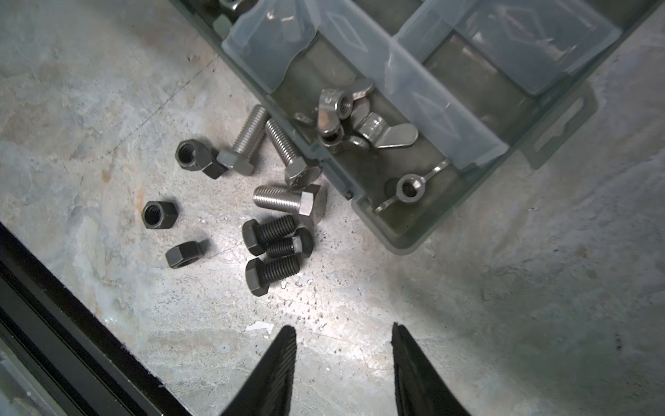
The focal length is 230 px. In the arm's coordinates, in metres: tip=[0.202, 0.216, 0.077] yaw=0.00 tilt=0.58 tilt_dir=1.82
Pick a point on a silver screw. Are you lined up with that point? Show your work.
Silver screw: pixel (301, 174)
Spot straight below the gripper: (354, 290)
Error right in the picture: about -0.032 m
Error up in the picture: about 0.075 m
Picture right, in the arm's axes = (cos(yaw), sin(yaw)) = (cos(0.00), sin(0.00)) = (1.000, 0.000)
Picture up, in the arm's axes = (-sin(yaw), cos(yaw)) = (0.000, 1.000)
Move = error right * picture right + error up * picture up = -0.032 * (1.000, 0.000) + 0.075 * (0.000, 1.000) = (-0.032, 0.075) m
Target = tip + move = (0.202, 0.216) + (-0.032, 0.075) = (0.170, 0.291) m
Length of the move = sqrt((-0.032)^2 + 0.075^2) = 0.082 m
Lined up (within 0.02 m)? 0.082 >= 0.02, so no
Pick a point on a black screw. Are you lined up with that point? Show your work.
Black screw: pixel (262, 273)
Spot straight below the gripper: (354, 290)
Error right in the picture: about -0.061 m
Error up in the picture: about 0.013 m
Picture right, in the arm's axes = (cos(yaw), sin(yaw)) = (cos(0.00), sin(0.00)) = (1.000, 0.000)
Picture up, in the arm's axes = (-sin(yaw), cos(yaw)) = (0.000, 1.000)
Move = error right * picture right + error up * picture up = -0.061 * (1.000, 0.000) + 0.013 * (0.000, 1.000) = (-0.061, 0.013) m
Target = tip + move = (0.202, 0.216) + (-0.061, 0.013) = (0.141, 0.229) m
Length of the move = sqrt((-0.061)^2 + 0.013^2) = 0.062 m
Lined up (within 0.02 m)? 0.062 >= 0.02, so no
